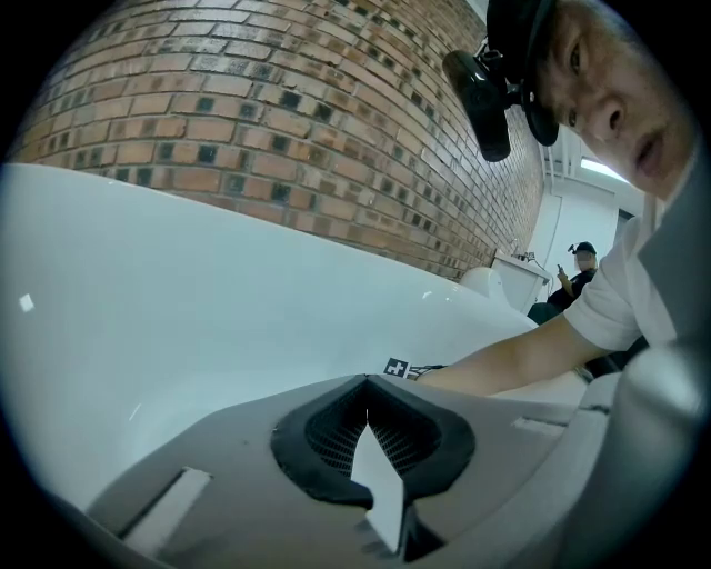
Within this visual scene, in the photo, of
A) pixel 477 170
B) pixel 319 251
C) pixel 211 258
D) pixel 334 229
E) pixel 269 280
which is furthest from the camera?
pixel 477 170

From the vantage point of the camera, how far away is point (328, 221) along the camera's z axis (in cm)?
46.2

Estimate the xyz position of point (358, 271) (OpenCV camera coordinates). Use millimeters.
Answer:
(2, -46, 519)

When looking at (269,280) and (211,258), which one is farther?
(269,280)

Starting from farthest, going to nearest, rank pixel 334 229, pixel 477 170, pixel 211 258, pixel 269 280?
pixel 477 170
pixel 334 229
pixel 269 280
pixel 211 258

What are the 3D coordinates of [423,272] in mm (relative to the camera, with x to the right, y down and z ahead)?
(246, -50, 599)

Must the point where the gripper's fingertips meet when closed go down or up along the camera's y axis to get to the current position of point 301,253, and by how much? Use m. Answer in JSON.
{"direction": "up", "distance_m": 0.137}

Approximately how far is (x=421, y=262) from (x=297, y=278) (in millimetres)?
564

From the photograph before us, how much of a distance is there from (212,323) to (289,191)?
378mm

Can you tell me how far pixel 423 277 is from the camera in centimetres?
59.6

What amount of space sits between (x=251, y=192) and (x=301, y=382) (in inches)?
21.56

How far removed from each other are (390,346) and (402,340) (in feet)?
0.172

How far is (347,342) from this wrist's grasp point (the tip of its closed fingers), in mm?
488

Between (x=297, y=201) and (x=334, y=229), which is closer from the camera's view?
(x=297, y=201)

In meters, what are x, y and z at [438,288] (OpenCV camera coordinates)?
(0.294, 0.007, 0.580)

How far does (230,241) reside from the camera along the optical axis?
1.038 feet

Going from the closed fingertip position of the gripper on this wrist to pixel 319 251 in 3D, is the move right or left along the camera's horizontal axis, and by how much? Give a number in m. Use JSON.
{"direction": "left", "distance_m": 0.111}

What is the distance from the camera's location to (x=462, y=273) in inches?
39.76

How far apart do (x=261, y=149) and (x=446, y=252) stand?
2.853 ft

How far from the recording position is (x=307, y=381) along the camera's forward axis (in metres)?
0.477

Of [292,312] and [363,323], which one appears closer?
[292,312]

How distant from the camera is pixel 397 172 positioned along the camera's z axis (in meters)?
0.485

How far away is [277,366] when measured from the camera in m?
0.440

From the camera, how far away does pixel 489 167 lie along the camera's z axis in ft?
2.289

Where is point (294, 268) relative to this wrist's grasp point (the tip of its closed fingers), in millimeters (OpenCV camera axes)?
(-169, -100, 305)

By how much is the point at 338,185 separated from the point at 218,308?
1.458 feet

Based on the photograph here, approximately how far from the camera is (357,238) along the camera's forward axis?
534mm
